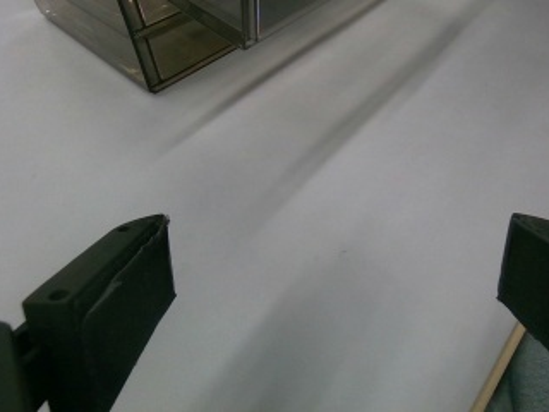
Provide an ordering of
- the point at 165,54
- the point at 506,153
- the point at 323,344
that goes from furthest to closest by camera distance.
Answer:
the point at 165,54 > the point at 506,153 > the point at 323,344

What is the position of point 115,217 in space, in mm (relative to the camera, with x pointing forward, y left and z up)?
(181, 75, -5)

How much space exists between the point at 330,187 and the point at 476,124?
0.10 m

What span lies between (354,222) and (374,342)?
0.06 metres

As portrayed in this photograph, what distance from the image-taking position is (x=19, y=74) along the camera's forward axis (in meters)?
0.24

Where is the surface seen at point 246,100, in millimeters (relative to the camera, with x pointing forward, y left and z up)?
(226, 17, 64)

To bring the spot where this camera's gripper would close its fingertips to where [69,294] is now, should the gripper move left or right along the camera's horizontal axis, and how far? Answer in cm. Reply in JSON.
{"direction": "left", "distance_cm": 5.1}

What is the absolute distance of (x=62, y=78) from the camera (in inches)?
9.49

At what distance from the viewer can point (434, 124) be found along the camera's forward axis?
0.21 metres

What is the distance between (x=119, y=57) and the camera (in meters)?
0.23

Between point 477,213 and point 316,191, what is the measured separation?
0.08 m

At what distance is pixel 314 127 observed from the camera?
211mm

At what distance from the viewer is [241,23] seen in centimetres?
13.8

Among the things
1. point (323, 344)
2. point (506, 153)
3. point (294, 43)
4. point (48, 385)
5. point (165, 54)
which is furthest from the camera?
point (294, 43)

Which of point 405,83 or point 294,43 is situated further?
point 294,43

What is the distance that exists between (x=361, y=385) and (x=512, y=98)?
0.20 meters

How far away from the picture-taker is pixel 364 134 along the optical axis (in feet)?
0.68

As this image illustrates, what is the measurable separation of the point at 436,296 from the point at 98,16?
0.23 metres

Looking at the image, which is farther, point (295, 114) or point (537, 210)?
point (295, 114)

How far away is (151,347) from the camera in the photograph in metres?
0.15

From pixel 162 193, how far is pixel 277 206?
0.06 m

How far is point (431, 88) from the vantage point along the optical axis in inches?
9.04

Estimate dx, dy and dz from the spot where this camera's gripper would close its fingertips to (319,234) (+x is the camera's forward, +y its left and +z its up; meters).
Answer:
(0.060, -0.004, -0.006)

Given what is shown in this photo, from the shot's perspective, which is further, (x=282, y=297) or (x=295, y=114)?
(x=295, y=114)

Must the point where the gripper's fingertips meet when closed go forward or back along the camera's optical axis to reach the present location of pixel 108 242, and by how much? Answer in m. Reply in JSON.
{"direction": "back", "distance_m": 0.031}

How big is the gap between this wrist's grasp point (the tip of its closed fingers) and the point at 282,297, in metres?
0.06

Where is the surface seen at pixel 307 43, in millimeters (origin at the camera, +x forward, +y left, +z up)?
(258, -24, 113)
